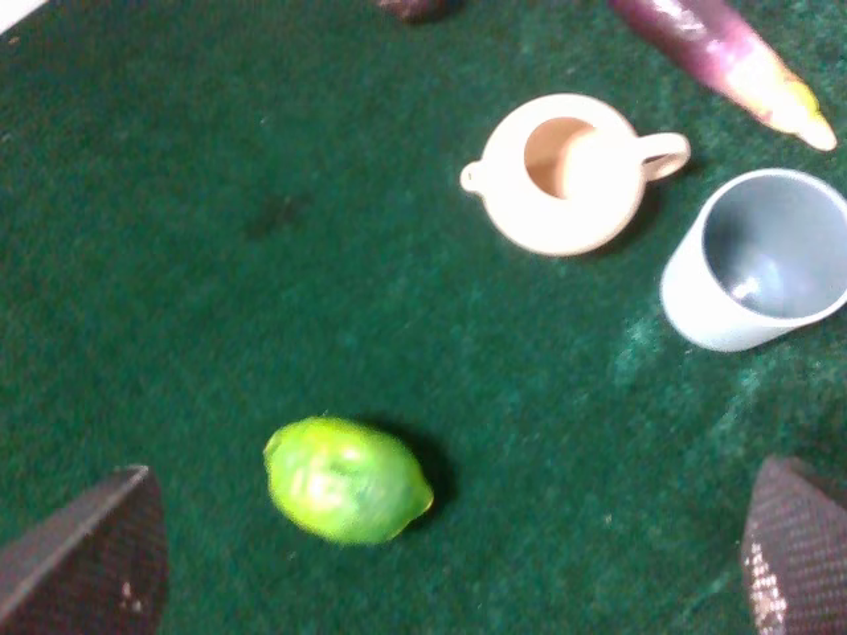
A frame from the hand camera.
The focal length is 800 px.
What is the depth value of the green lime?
Approximately 0.397 metres
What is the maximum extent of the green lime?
Approximately 0.088 metres
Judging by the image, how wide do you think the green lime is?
Approximately 0.061 metres
